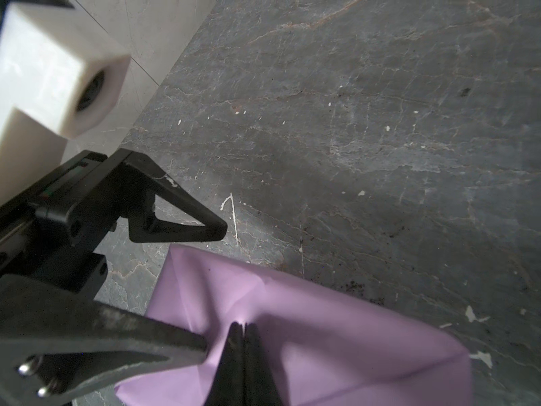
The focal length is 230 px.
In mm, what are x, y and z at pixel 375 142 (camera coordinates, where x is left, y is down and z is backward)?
(-104, -57, -243)

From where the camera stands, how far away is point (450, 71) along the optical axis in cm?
23.8

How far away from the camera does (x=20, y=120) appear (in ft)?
0.22

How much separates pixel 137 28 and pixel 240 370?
642 millimetres

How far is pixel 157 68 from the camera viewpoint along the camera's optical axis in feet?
1.74

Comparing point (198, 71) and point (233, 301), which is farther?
point (198, 71)

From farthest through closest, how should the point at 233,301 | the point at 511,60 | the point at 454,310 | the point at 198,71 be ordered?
the point at 198,71 → the point at 511,60 → the point at 454,310 → the point at 233,301

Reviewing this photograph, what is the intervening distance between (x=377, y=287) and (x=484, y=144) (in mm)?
140

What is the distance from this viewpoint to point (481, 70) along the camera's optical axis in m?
0.23

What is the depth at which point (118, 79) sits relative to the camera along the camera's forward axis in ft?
0.27

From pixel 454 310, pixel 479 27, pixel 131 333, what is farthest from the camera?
pixel 479 27

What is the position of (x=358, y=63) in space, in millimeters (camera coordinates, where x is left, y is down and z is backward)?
(-102, -156, -284)

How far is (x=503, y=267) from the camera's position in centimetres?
17.8

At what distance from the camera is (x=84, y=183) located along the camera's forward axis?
110 mm

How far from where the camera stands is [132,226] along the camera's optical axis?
157mm

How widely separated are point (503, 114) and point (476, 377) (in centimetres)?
18.8

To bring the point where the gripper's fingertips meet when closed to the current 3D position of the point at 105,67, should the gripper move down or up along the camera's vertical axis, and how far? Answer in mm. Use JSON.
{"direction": "up", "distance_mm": 93}

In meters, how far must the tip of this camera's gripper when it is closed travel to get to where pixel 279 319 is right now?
0.02

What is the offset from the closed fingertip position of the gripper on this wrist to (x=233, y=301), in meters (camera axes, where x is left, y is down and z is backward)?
(0.006, -0.007, -0.012)

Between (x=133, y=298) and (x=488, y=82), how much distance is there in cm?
45.4

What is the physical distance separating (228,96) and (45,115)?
33.4cm

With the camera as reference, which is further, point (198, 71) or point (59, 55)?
point (198, 71)

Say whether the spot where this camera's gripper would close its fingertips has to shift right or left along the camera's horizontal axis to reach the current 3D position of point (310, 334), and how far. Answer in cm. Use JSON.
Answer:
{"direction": "right", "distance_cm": 2.7}

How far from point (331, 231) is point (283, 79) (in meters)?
0.22

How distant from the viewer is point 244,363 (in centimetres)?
7.0

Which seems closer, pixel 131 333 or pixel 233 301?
pixel 131 333

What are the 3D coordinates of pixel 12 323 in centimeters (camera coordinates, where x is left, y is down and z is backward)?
(8.3, 3.6, -6.4)
